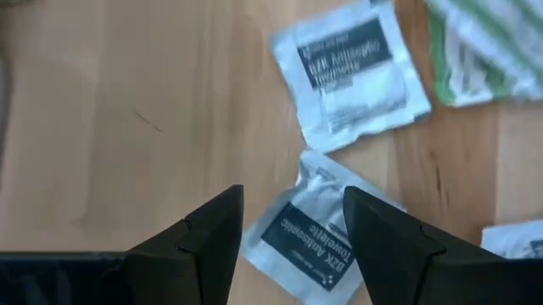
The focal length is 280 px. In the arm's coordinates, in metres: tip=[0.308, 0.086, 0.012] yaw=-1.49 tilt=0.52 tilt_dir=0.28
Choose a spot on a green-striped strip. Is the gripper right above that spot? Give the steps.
Green-striped strip: at (484, 51)
Spot straight below the gripper: (298, 202)
Gap right in the image ≈ 0.077 m
Gap up in the image ≈ 0.060 m
Image right, in the arm's axes = (cos(yaw), sin(yaw)) = (cos(-1.49), sin(-1.49)) = (0.081, -0.997)
Image up, in the arm's axes = (-sin(yaw), cos(yaw)) = (0.997, 0.081)
Move = gap right * image right + gap up * image up = 0.077 * (0.081, -0.997) + 0.060 * (0.997, 0.081) = (0.066, -0.072) m
New position = tip + move = (0.308, 0.086) + (0.066, -0.072) = (0.374, 0.014) m
Length of the move = sqrt(0.066^2 + (-0.072)^2) = 0.098 m
Lined up (within 0.02 m)? 0.098 >= 0.02, so no
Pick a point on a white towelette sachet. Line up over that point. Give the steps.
White towelette sachet: at (316, 235)
Spot straight below the gripper: (298, 202)
Gap right in the image ≈ 0.007 m
Gap up in the image ≈ -0.015 m
Image right, in the arm's axes = (cos(yaw), sin(yaw)) = (cos(-1.49), sin(-1.49)) = (0.081, -0.997)
Image up, in the arm's axes = (-sin(yaw), cos(yaw)) = (0.997, 0.081)
Move = gap right * image right + gap up * image up = 0.007 * (0.081, -0.997) + (-0.015) * (0.997, 0.081) = (-0.014, -0.008) m
New position = tip + move = (0.308, 0.086) + (-0.014, -0.008) = (0.294, 0.078) m
Length of the move = sqrt((-0.014)^2 + (-0.008)^2) = 0.016 m
Lined up already (within 0.02 m)? 0.016 < 0.02, so yes
